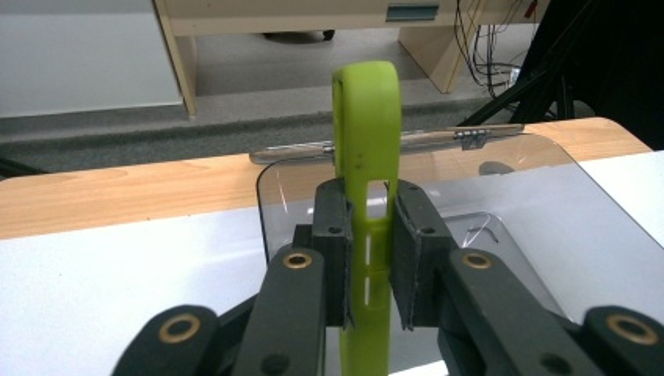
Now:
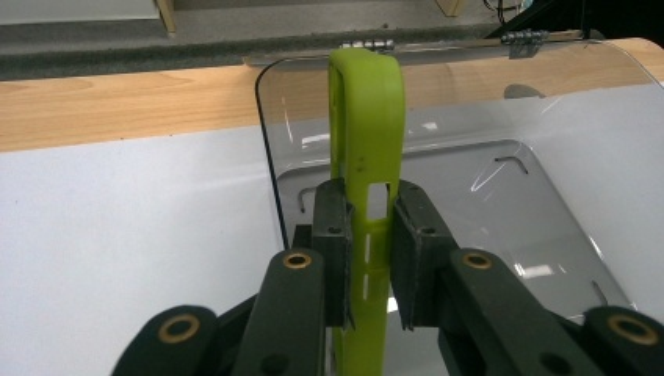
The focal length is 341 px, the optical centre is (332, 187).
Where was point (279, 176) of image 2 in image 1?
[278, 249]
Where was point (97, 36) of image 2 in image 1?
[127, 121]
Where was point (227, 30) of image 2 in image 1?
[242, 111]
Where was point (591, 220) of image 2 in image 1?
[558, 283]
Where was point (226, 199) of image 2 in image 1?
[232, 270]
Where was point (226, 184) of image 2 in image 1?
[233, 256]
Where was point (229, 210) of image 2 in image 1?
[235, 280]
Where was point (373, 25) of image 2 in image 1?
hidden
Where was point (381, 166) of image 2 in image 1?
moved
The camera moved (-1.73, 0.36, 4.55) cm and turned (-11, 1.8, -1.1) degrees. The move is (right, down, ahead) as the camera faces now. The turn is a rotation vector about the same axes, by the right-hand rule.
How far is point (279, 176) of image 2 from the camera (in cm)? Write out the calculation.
Same point in image 1: (278, 249)
Lens distortion: small
Without the rotation = (278, 249) rotated by (11, -1.8, 1.1) degrees = (267, 182)
Shift in x = 267 - 279 = -12 px
Pixels from centre = 267 - 332 = -65 px
Depth = (focal length * move right - pixels from centre * move ahead) / shift = (341 * (-1.73) - (-65) * 4.55) / (-12) = (-589.93 - (-295.75)) / (-12) = -294.18 / (-12) = 24.5 cm
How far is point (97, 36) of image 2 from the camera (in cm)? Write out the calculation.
Same point in image 1: (127, 121)
Lens distortion: small
Without the rotation = (127, 121) rotated by (11, -1.8, 1.1) degrees = (101, 43)
Shift in y = 43 - 36 = 7 px, too small to triangulate
Estimated depth ~ 118.5 cm
